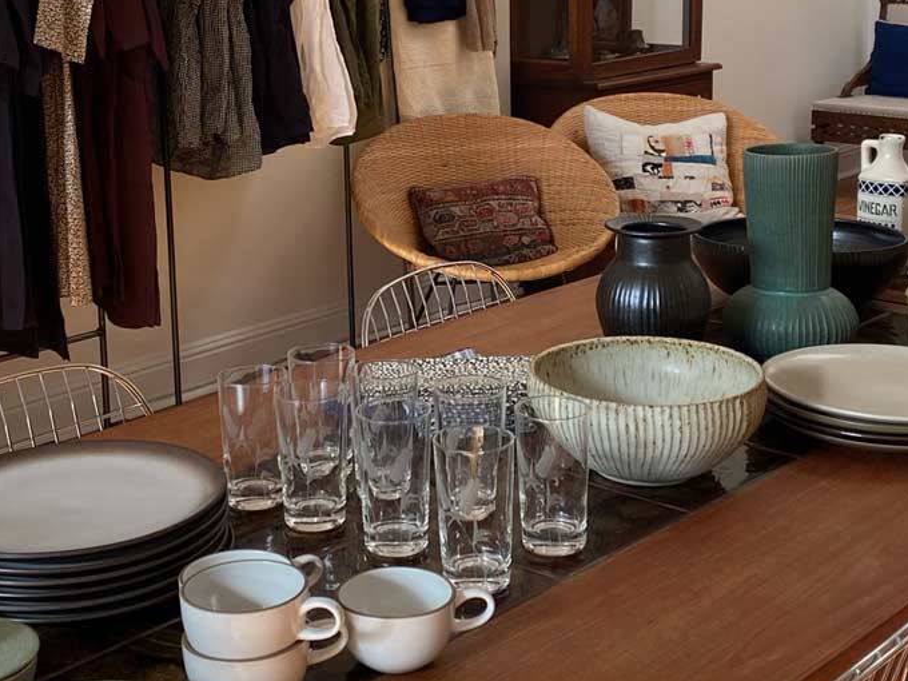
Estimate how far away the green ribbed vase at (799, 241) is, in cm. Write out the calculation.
Edge pixels: (763, 145), (792, 352)
Physical size ~ 29.3 cm
Apparent size = sqrt((792 - 763)**2 + (352 - 145)**2) = 209 px
Focal length ~ 1640 px
Depth = focal length * physical size / apparent size = 1640 * 29.3 / 209 = 229.9 cm
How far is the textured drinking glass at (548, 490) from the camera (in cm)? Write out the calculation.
Edge pixels: (530, 402), (536, 559)
Physical size ~ 16.7 cm
Apparent size = sqrt((536 - 530)**2 + (559 - 402)**2) = 157 px
Depth = focal length * physical size / apparent size = 1640 * 16.7 / 157 = 174.4 cm
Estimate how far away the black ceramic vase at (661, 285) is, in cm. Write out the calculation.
Edge pixels: (652, 216), (652, 337)
Physical size ~ 16.2 cm
Apparent size = 337 - 216 = 121 px
Depth = focal length * physical size / apparent size = 1640 * 16.2 / 121 = 219.6 cm
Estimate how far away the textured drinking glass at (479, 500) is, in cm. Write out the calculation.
Edge pixels: (475, 424), (481, 591)
Physical size ~ 17.1 cm
Apparent size = sqrt((481 - 475)**2 + (591 - 424)**2) = 167 px
Depth = focal length * physical size / apparent size = 1640 * 17.1 / 167 = 167.9 cm
